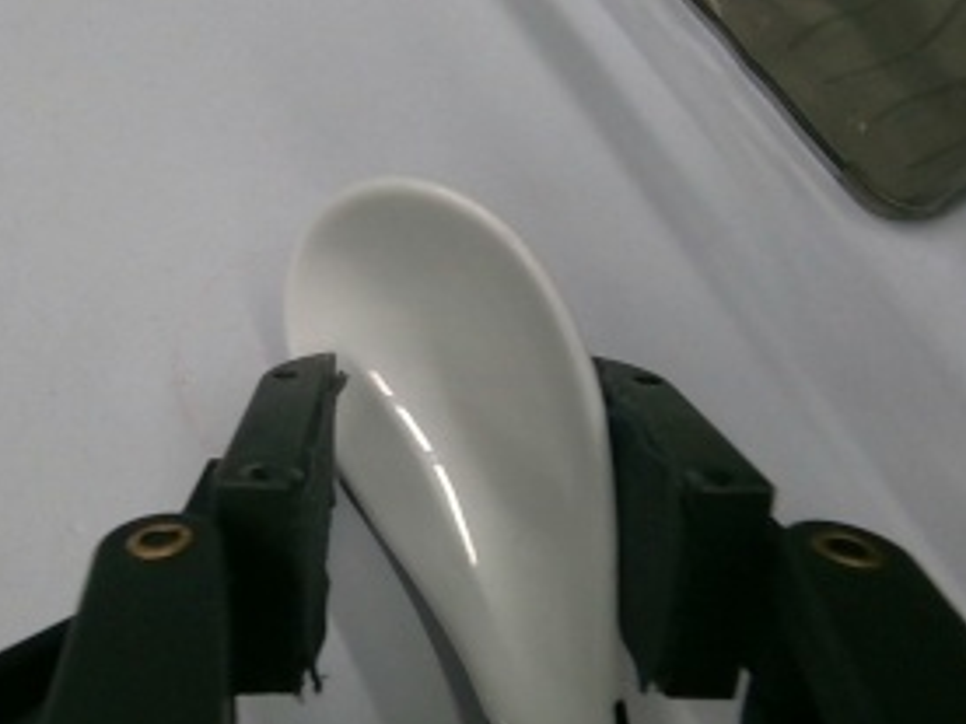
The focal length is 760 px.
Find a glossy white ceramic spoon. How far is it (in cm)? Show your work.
Position in the image: (470, 431)
Endpoints: (377, 527), (604, 434)
Apparent size = sqrt((604 - 377)^2 + (527 - 434)^2) = 245 px
True size ≈ 2.8 cm
Depth = focal length * true size / apparent size = 760 * 2.8 / 245 = 8.7 cm
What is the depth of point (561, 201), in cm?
12.6
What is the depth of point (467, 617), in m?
0.085
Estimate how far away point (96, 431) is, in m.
0.114
